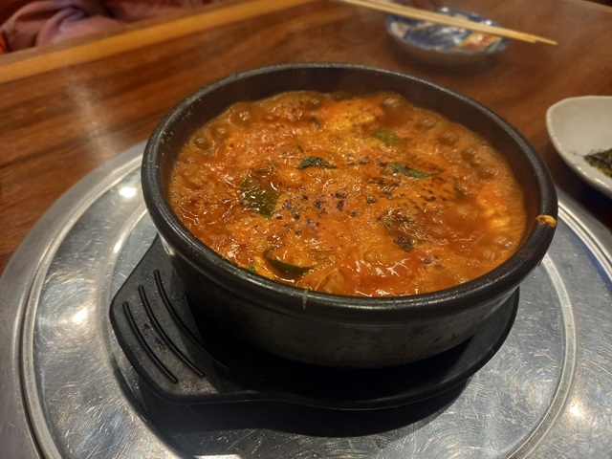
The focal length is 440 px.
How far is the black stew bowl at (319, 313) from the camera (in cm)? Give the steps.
Opposite edges: (148, 214), (557, 214)
True size ≈ 18.9 cm
Apparent size = 557 − 148 = 409 px
Depth = focal length × true size / apparent size = 440 × 18.9 / 409 = 20.3 cm
